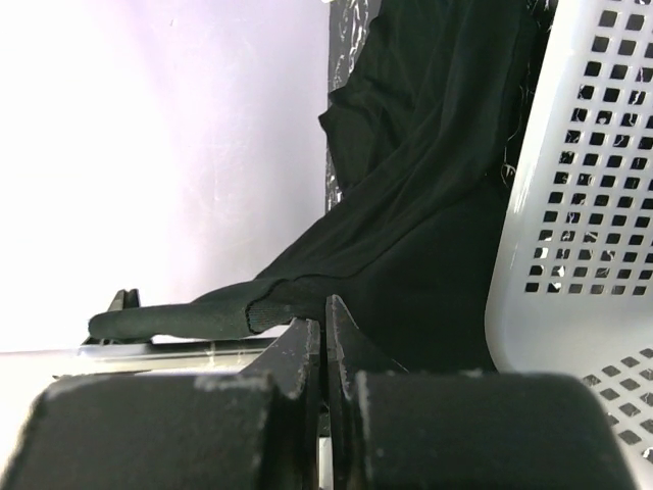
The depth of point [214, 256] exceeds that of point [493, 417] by 29.8 inches.
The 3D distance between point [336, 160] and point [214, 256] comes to 11.9 inches.
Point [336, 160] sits 28.5 inches from the camera.
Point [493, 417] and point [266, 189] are 30.9 inches apart.
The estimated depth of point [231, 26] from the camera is 28.1 inches.
